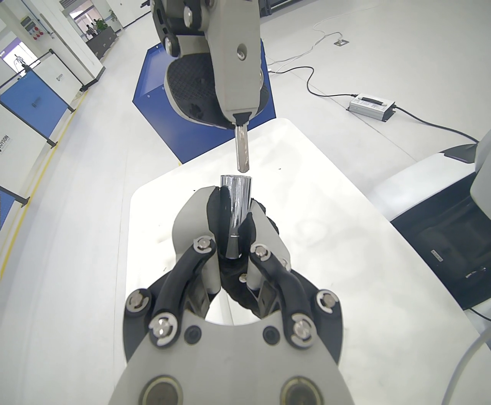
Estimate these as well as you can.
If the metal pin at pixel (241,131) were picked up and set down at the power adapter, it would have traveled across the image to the right.
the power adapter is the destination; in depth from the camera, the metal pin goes farther
